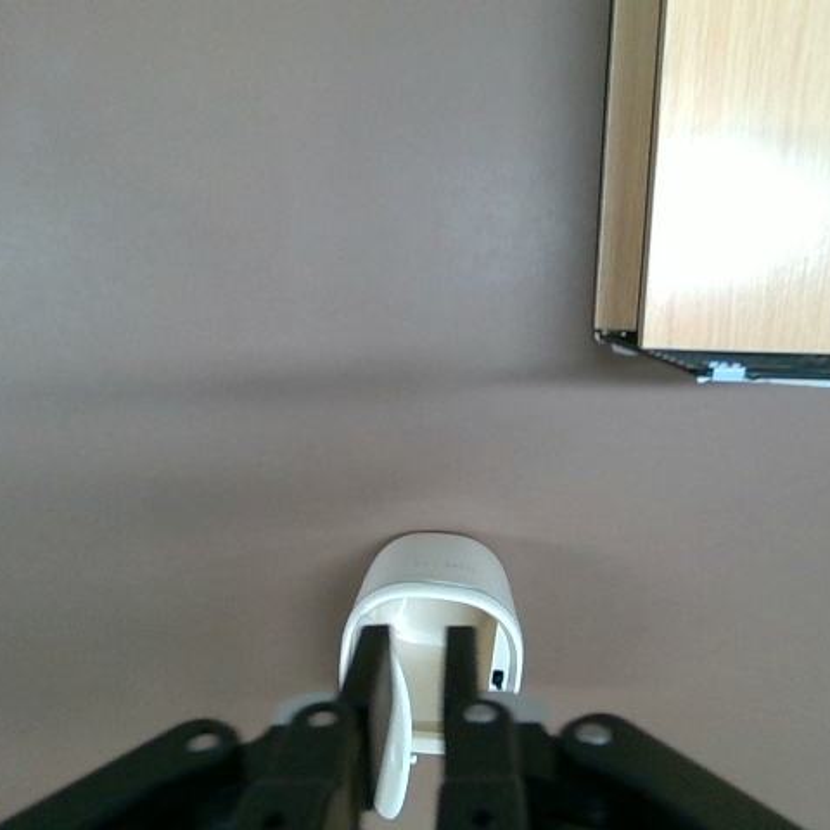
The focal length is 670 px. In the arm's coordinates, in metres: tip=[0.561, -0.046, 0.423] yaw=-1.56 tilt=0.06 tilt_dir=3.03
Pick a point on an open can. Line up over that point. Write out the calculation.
Open can: at (433, 597)
Going straight down, the gripper lands at: (460, 383)
Gap right in the image ~ -0.019 m
Gap up in the image ~ -0.133 m
Image right, in the arm's axes = (cos(yaw), sin(yaw)) = (cos(-1.56), sin(-1.56)) = (0.011, -1.000)
Image up, in the arm's axes = (-sin(yaw), cos(yaw)) = (1.000, 0.011)
Move = gap right * image right + gap up * image up = -0.019 * (0.011, -1.000) + (-0.133) * (1.000, 0.011) = (-0.133, 0.018) m
New position = tip + move = (0.561, -0.046) + (-0.133, 0.018) = (0.428, -0.028) m
Length of the move = sqrt((-0.133)**2 + 0.018**2) = 0.134 m
Lined up to begin with (within 0.02 m)? 0.134 >= 0.02, so no
